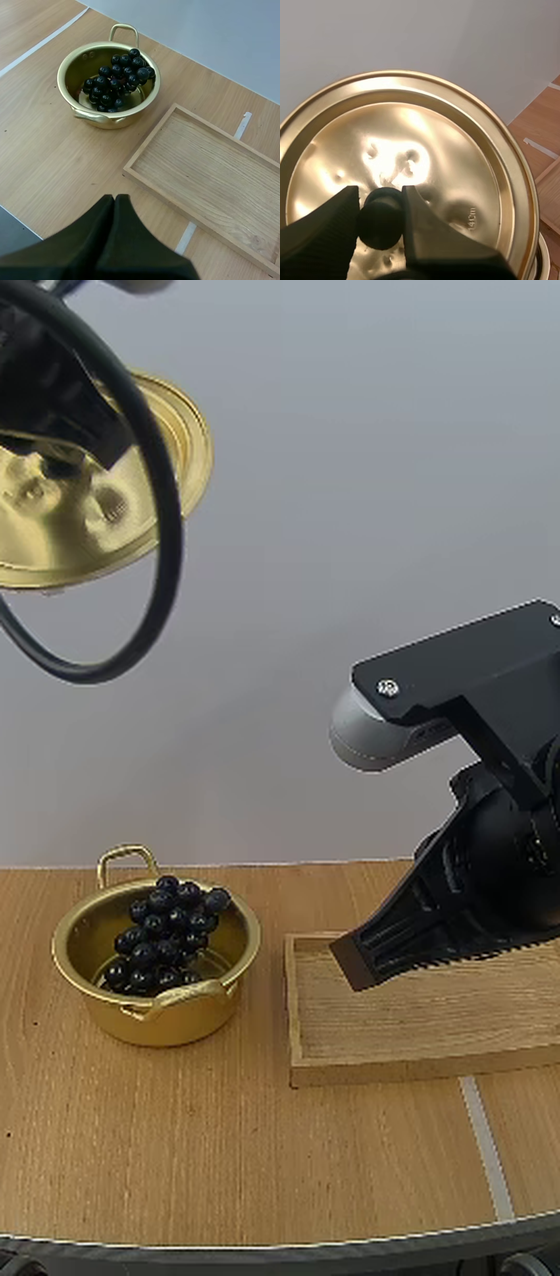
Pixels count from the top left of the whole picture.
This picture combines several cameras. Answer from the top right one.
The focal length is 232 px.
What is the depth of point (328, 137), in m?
0.143
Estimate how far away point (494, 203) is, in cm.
13.5
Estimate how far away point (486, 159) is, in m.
0.137
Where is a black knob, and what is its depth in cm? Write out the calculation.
Position in the image: (380, 216)
Opposite edges: (380, 188), (380, 249)
Size in pixels = 249 - 188 = 61 px
Physical size ≈ 3.0 cm
Distance from the camera = focal length * physical size / size in pixels = 232 * 3.0 / 61 = 11.4 cm
